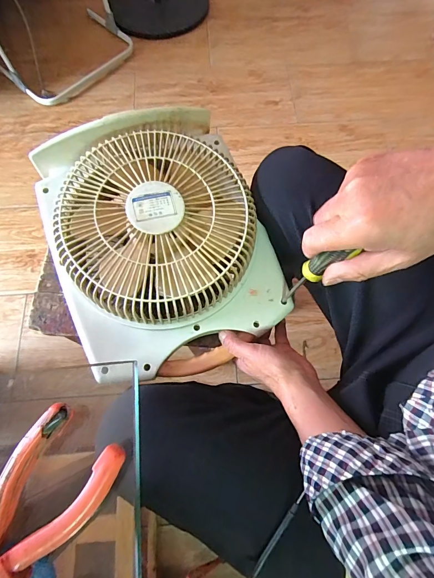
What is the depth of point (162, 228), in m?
0.381
